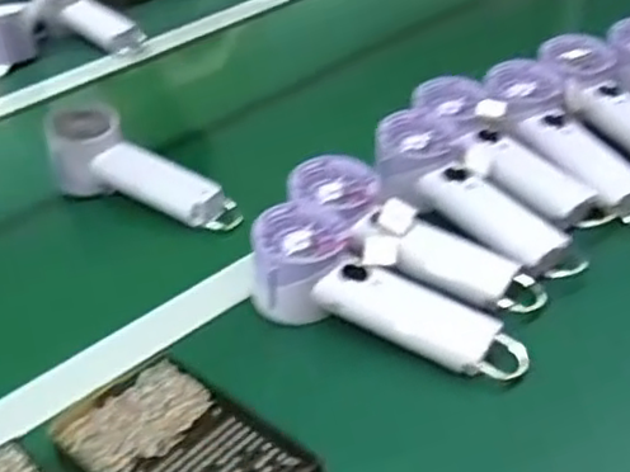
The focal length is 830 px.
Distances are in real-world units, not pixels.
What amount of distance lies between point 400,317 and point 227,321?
0.122 m

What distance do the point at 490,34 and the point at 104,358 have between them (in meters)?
1.258

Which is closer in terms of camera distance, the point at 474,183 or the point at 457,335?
the point at 457,335

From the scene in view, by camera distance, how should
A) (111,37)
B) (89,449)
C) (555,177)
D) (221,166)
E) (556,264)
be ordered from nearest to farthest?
1. (89,449)
2. (556,264)
3. (555,177)
4. (111,37)
5. (221,166)

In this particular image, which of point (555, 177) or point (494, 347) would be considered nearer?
point (494, 347)

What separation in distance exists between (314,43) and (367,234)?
100.6 centimetres

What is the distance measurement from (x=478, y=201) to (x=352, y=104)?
99.3 cm

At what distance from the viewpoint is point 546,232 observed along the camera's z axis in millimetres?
616

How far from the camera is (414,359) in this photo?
53.8cm

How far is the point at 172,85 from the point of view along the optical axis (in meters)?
1.475

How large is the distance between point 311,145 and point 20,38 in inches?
27.00

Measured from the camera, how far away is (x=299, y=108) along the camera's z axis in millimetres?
1586

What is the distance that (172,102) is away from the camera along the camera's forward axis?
1486mm

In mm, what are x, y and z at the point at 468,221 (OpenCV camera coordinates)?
(117, -11, 642)

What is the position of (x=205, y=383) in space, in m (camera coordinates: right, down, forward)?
(-0.068, 0.092, 0.517)

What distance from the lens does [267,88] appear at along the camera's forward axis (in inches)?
60.86

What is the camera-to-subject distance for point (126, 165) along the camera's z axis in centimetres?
70.8

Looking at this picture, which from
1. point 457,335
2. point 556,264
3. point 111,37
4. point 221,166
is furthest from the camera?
point 221,166

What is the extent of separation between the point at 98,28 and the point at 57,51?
0.063 metres

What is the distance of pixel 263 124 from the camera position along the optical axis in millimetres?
1569

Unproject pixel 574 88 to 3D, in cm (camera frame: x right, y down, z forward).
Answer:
(21.8, -12.4, 70.7)

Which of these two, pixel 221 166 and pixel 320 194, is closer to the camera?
pixel 320 194

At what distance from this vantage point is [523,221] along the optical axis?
2.055 ft
